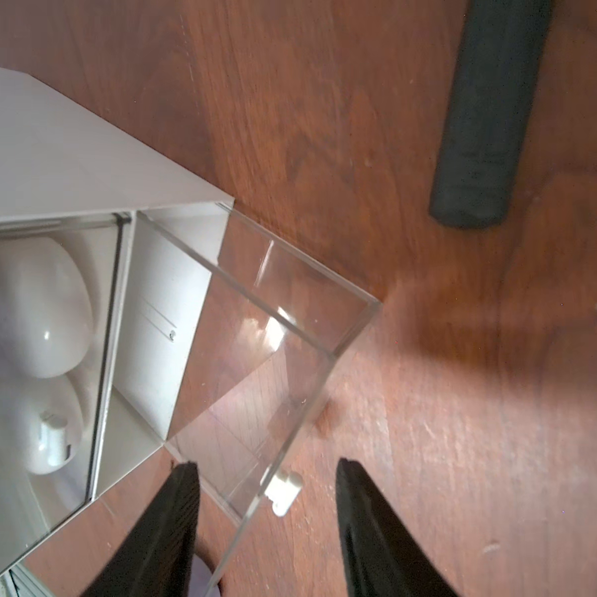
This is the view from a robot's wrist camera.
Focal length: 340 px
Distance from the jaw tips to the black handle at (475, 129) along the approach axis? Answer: 3.0 centimetres
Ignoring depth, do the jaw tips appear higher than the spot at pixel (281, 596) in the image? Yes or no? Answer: Yes
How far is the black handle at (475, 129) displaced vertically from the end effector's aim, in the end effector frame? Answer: Up: 8.5 centimetres
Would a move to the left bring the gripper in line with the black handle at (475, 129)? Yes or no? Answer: No
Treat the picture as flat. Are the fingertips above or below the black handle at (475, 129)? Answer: Below
